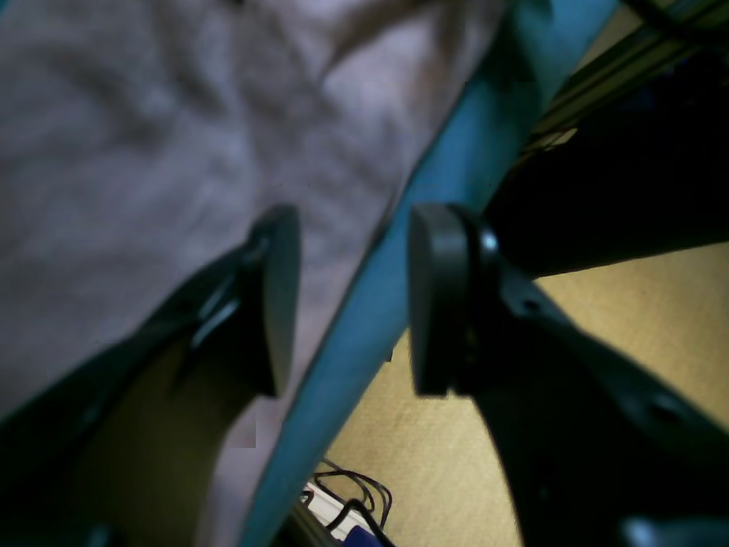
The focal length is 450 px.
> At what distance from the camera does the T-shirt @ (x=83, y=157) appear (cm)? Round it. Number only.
17
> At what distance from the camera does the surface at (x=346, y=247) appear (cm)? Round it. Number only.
21
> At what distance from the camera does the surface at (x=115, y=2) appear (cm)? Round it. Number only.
19
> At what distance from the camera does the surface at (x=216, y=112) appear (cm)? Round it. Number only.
19
